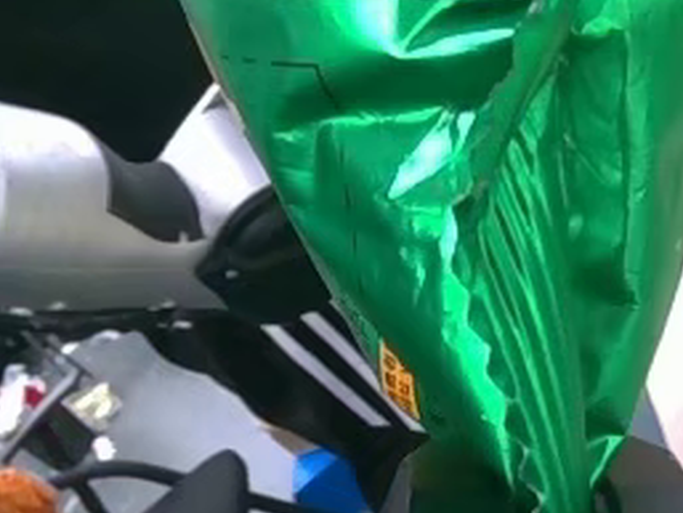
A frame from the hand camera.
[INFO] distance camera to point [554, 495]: 74 mm
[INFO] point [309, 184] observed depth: 87 mm
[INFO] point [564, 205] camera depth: 80 mm
